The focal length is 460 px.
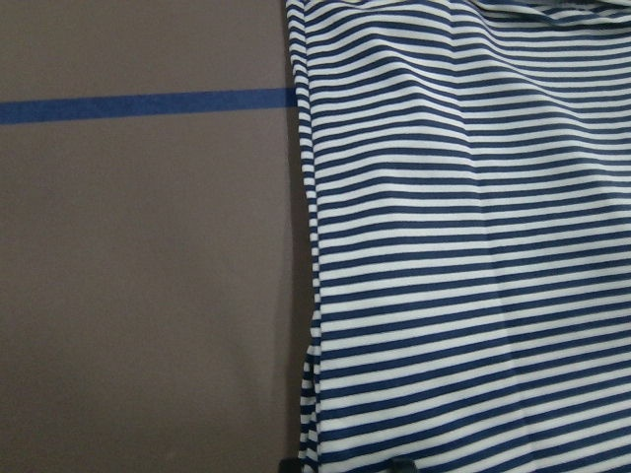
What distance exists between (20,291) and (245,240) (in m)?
0.083

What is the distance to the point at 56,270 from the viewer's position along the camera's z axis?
6.64 inches

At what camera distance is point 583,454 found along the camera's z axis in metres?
0.178

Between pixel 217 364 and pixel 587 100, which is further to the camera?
pixel 587 100

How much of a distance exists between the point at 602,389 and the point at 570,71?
0.158 m

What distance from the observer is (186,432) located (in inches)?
6.34

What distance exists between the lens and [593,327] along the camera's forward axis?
19.7 centimetres

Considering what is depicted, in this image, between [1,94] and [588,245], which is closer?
[1,94]

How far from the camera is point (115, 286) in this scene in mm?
171

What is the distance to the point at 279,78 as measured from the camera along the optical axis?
20.9cm

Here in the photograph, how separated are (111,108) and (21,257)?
6.9 centimetres

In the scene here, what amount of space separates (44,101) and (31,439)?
129 mm

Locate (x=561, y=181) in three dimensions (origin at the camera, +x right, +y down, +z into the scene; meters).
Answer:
(0.115, -0.027, 0.215)

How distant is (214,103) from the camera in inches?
7.86

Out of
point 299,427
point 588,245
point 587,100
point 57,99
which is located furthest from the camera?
point 587,100

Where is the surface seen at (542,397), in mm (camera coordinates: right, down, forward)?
(91, 64, 184)

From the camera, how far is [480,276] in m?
0.195

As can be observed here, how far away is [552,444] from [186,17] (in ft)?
0.783

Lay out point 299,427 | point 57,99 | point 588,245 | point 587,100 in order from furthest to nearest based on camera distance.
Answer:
point 587,100 > point 588,245 > point 57,99 > point 299,427

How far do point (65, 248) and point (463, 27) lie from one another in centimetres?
20.7

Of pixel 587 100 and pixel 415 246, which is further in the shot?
pixel 587 100

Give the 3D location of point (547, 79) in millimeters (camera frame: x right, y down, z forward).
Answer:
(117, -81, 232)

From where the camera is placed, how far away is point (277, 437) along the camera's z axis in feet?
0.542
